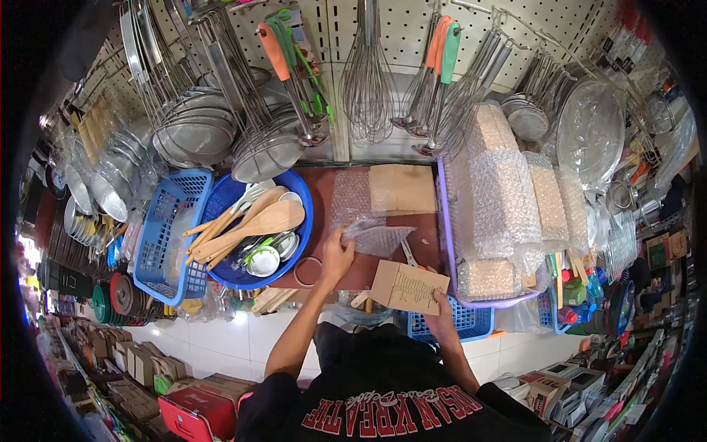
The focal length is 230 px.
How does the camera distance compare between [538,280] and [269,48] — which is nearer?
[269,48]

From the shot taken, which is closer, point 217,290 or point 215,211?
point 215,211

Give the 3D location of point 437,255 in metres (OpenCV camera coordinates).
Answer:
(0.218, 0.096, 0.628)

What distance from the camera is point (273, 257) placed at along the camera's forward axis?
1.866 feet

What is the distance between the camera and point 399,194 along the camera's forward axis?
676 millimetres

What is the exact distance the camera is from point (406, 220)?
671mm

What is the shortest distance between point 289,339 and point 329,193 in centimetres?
44.4

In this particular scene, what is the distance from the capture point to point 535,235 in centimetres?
28.8

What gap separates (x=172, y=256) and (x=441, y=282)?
847 mm

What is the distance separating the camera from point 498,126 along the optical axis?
14.54 inches

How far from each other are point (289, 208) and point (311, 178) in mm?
142

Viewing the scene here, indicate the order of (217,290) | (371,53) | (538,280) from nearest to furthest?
(371,53) < (538,280) < (217,290)

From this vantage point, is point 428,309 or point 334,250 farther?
point 334,250

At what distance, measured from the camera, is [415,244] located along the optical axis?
2.133 ft

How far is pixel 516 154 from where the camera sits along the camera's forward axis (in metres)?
0.333

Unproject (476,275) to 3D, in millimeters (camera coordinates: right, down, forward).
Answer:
(252, 117, 449)

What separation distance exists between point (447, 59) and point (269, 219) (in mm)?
518

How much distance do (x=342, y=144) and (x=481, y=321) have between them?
94.0 centimetres

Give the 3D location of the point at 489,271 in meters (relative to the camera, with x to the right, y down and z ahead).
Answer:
(0.290, 0.111, 0.451)

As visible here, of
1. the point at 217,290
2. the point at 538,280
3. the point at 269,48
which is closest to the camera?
the point at 269,48

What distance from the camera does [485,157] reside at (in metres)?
0.359

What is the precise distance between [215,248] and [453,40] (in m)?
0.632

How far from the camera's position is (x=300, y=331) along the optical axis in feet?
1.303
